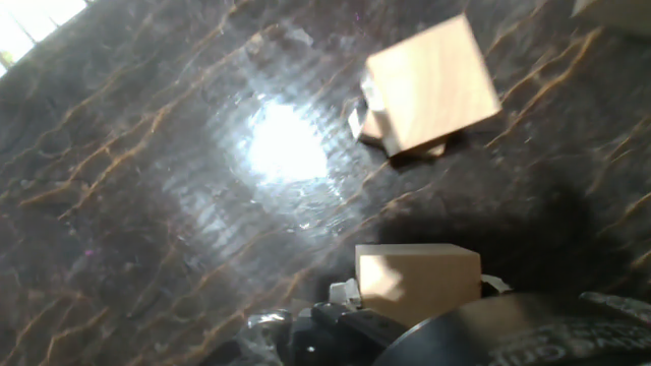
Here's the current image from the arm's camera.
measured depth of the pale block @ 428,71 = 0.22 m.
the pale block @ 428,71 grip opening = 0.05 m.
